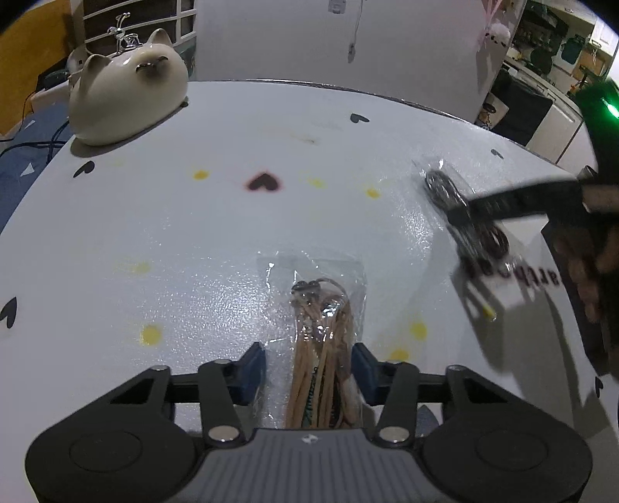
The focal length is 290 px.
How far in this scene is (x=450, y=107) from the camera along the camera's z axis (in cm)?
92.3

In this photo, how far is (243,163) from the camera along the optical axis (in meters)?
0.263

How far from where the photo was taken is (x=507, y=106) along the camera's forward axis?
0.884m

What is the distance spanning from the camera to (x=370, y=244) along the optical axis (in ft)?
0.749

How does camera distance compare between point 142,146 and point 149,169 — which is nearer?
point 149,169

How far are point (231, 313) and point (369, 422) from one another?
0.109 metres

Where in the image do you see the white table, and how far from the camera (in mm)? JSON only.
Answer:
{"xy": [194, 240], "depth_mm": 207}

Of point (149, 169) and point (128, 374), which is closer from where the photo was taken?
point (128, 374)

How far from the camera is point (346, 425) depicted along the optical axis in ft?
0.456

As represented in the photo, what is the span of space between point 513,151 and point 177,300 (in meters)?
0.612

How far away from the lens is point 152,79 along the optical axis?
24.1 cm

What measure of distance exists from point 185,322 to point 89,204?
174mm

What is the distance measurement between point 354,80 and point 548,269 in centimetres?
96.7

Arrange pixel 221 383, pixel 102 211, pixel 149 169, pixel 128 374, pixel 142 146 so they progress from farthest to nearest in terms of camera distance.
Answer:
pixel 142 146
pixel 149 169
pixel 102 211
pixel 128 374
pixel 221 383

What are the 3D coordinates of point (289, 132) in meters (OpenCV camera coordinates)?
(-0.023, -0.175, 0.305)

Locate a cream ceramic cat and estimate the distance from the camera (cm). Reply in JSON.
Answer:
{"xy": [128, 93], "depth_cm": 22.6}

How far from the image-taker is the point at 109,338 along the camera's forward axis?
0.158 m

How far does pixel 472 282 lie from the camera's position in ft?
0.739

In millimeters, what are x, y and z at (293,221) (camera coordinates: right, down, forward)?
(-12, -50, 230)
